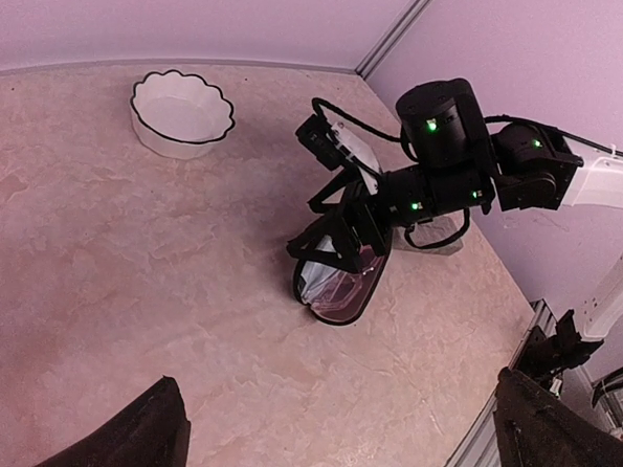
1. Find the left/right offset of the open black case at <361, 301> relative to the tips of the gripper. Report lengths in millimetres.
28 millimetres to the right.
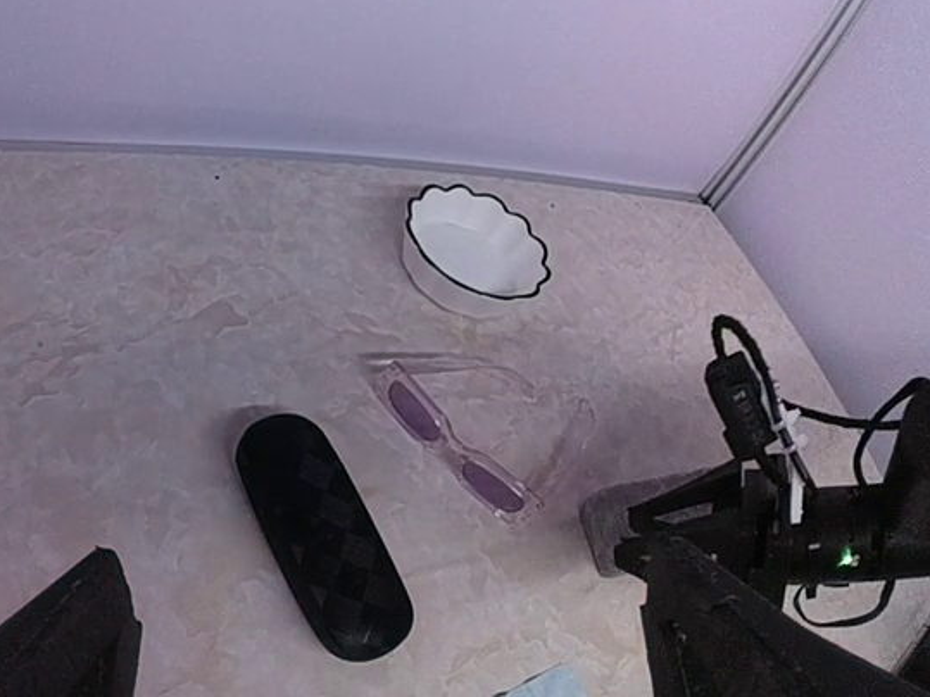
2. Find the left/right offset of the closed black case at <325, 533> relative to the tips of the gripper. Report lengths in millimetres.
32 millimetres to the left.
